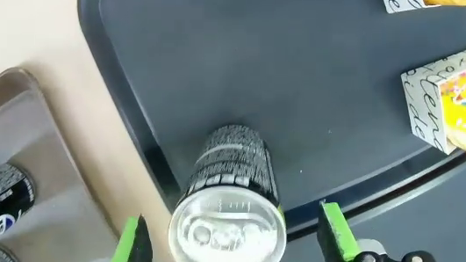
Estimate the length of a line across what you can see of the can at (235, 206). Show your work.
True size ≈ 4.8 cm
Edges: (186, 185), (285, 229)
Size in pixels = √((285 − 186)² + (229 − 185)²) = 108 px
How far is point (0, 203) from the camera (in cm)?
20.8
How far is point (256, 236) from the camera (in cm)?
13.0
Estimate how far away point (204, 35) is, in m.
0.222
